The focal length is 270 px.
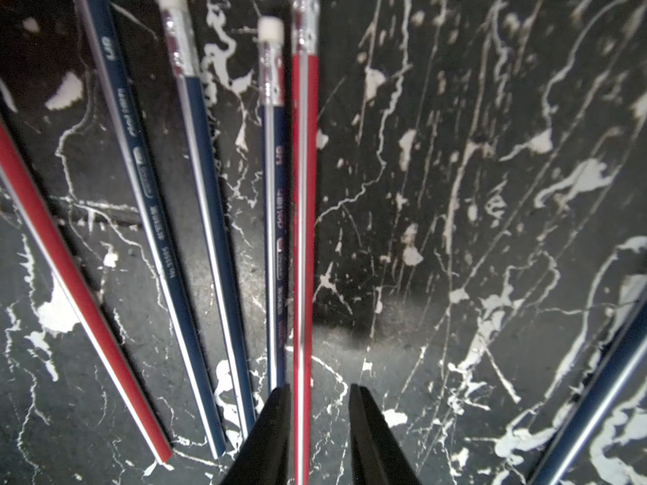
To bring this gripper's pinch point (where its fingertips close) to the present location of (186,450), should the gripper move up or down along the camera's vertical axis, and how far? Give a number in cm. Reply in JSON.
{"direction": "down", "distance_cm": 4.8}

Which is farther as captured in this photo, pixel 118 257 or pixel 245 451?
pixel 118 257

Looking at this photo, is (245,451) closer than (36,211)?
Yes

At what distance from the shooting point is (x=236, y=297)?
10.4cm

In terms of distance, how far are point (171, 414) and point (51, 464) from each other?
0.296 ft

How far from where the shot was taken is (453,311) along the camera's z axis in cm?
10.3

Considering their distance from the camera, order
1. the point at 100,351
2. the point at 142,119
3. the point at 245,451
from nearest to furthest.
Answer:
the point at 245,451, the point at 142,119, the point at 100,351

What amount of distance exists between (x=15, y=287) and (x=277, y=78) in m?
0.14

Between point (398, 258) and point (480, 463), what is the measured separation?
10.9 centimetres

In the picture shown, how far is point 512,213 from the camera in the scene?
3.55 inches

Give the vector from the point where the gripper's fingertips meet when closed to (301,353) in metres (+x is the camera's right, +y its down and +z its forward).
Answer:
(-0.008, -0.011, 0.013)

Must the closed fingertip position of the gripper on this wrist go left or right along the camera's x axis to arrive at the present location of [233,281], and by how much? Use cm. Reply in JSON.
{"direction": "left", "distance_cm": 3.4}

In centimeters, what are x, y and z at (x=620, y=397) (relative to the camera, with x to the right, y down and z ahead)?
(12.2, 5.9, 11.1)

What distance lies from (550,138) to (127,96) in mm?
128

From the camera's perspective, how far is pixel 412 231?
0.309 feet

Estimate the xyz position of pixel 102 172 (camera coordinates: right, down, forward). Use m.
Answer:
(-0.076, -0.023, 0.094)

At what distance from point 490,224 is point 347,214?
48 mm

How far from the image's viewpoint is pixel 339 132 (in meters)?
0.09

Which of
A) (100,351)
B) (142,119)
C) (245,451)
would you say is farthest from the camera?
(100,351)

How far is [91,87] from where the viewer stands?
0.09 metres

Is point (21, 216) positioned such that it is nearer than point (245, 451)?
No

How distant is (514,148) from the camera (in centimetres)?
8.4

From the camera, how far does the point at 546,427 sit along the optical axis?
11.9 centimetres

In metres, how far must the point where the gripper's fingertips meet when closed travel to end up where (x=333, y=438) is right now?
0.05

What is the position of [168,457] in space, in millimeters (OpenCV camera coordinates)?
(-78, 101, 134)

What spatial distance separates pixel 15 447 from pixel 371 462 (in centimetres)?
20.5

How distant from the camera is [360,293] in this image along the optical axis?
0.10 meters
